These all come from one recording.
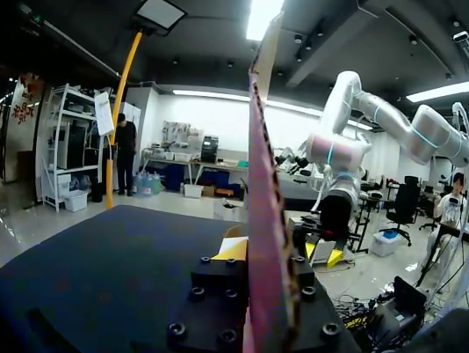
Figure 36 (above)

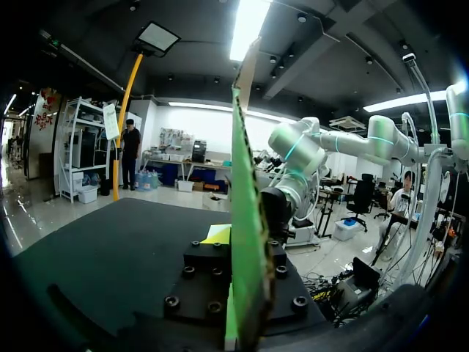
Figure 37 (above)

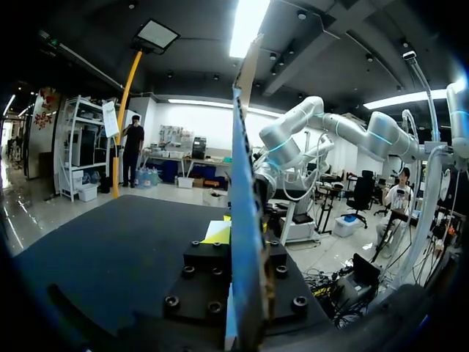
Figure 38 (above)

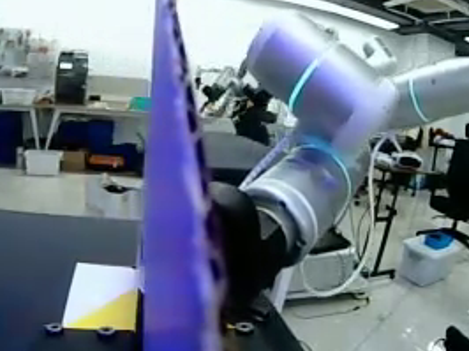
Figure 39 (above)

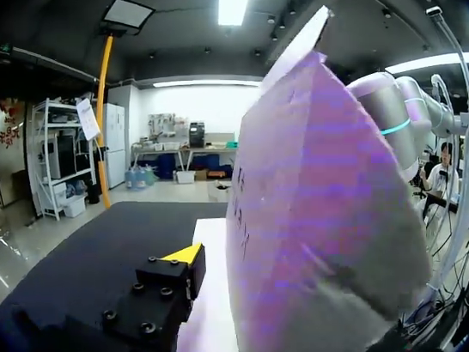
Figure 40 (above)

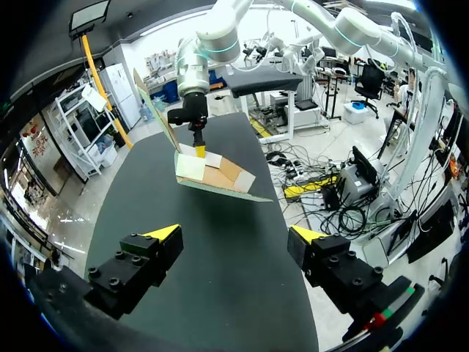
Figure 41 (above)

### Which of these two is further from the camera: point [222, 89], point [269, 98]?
point [222, 89]

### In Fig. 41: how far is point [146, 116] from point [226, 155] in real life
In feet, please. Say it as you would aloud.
twelve feet

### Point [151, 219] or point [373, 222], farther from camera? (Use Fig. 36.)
point [373, 222]

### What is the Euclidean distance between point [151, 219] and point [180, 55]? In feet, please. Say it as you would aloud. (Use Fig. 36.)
fifteen feet

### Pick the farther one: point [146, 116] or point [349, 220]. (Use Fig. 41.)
point [146, 116]

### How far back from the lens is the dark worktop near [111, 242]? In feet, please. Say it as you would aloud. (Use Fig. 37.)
one foot

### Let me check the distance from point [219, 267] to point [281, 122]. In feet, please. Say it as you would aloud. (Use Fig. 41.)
six feet

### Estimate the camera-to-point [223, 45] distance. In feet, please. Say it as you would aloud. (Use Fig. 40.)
twelve feet

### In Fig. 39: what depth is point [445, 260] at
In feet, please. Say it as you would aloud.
seven feet

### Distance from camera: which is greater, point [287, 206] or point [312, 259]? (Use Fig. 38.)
point [287, 206]

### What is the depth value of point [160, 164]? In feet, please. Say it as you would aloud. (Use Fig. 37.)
fourteen feet

